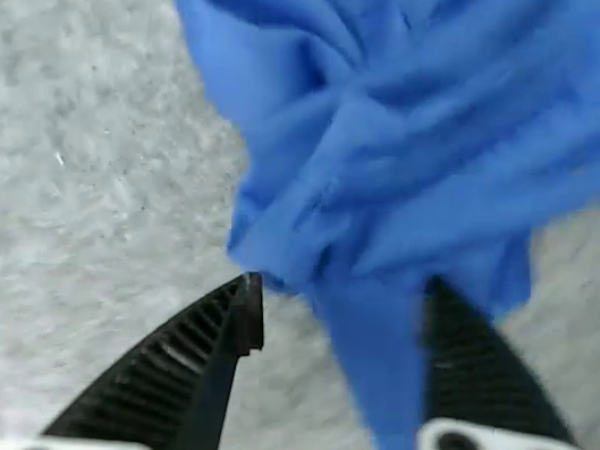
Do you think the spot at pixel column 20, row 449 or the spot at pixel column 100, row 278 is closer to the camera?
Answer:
The spot at pixel column 20, row 449
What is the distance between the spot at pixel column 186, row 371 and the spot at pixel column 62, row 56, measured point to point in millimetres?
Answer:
111 mm
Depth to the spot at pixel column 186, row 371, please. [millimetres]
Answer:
96 mm
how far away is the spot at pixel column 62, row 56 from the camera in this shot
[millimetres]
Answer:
154 mm
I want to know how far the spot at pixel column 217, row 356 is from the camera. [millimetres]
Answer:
101 mm
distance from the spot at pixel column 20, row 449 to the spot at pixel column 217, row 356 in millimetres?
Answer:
37 mm
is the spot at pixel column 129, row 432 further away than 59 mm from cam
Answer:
Yep
